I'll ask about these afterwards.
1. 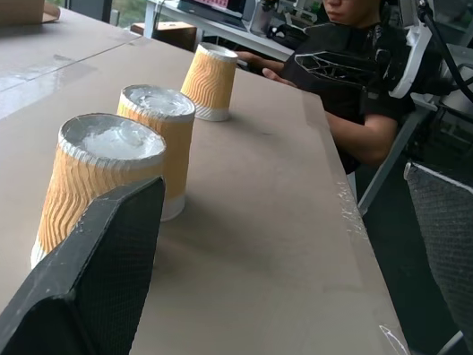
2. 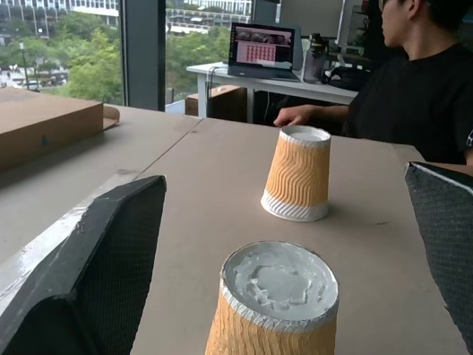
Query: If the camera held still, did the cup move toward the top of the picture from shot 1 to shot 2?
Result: No
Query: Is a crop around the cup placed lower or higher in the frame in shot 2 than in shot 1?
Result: Lower
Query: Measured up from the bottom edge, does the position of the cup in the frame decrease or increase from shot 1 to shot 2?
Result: Decrease
